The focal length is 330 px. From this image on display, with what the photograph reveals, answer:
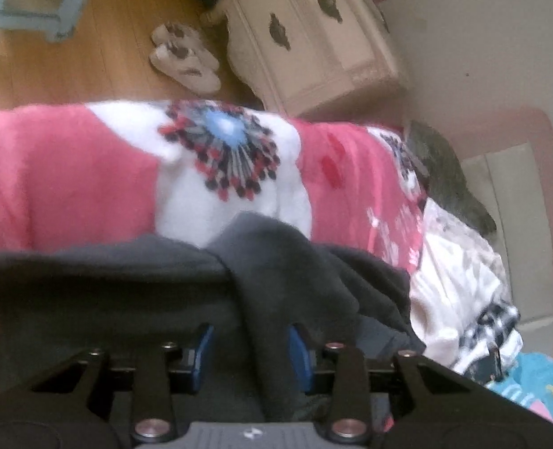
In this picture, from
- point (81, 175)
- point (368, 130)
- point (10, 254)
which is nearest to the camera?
point (10, 254)

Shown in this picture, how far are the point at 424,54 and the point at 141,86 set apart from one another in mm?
997

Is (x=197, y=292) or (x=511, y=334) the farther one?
(x=511, y=334)

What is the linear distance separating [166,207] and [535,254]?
1197mm

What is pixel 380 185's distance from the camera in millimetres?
543

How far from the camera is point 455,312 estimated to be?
1.853ft

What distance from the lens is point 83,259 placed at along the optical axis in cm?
13.0

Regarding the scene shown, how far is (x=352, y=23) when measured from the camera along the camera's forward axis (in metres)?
0.813

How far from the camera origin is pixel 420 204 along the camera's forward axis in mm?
776

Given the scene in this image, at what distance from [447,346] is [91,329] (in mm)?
560

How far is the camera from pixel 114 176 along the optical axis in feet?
0.578

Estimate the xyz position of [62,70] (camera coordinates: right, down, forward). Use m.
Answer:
(-0.509, -0.394, 0.631)

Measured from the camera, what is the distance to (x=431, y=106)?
1081 mm

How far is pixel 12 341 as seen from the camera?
10.0 centimetres

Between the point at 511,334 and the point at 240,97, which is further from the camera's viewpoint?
the point at 240,97

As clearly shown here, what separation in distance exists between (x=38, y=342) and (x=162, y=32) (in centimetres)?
101.1

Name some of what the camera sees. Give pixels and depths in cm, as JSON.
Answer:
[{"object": "pink fleece blanket", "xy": [26, 189], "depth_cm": 13.1}, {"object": "garment", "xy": [142, 305], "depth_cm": 15.1}]

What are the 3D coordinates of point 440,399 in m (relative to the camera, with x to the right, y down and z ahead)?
(0.039, 0.039, 0.063)
